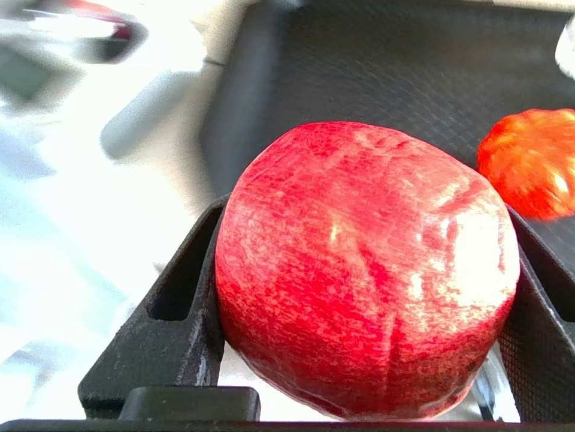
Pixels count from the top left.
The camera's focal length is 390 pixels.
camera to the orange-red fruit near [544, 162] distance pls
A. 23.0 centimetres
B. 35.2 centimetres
A
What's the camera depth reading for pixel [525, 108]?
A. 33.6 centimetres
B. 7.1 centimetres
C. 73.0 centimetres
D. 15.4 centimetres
A
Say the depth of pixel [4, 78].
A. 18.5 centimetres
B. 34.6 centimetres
B
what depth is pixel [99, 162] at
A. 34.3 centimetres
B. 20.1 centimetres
A
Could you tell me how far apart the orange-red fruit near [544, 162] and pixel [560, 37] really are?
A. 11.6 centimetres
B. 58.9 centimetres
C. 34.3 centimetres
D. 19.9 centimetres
D
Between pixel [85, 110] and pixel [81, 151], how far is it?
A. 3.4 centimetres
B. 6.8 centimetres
A
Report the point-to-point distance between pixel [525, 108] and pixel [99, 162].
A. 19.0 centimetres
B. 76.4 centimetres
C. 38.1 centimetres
C
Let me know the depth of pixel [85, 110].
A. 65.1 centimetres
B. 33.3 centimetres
B
